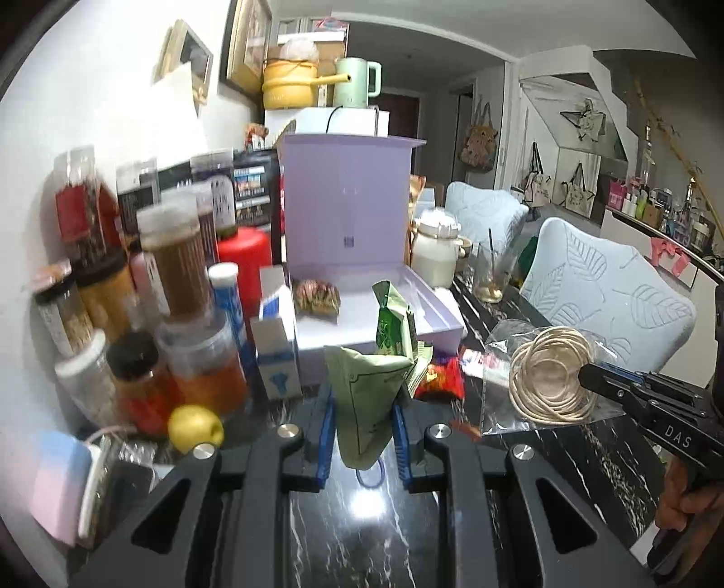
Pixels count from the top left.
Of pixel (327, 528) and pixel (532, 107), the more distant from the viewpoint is pixel (532, 107).
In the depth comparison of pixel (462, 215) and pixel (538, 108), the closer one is pixel (462, 215).
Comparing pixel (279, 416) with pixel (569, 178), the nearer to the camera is pixel (279, 416).
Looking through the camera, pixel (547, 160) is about 6 ft away.
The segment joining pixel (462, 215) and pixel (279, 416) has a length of 3 ft.
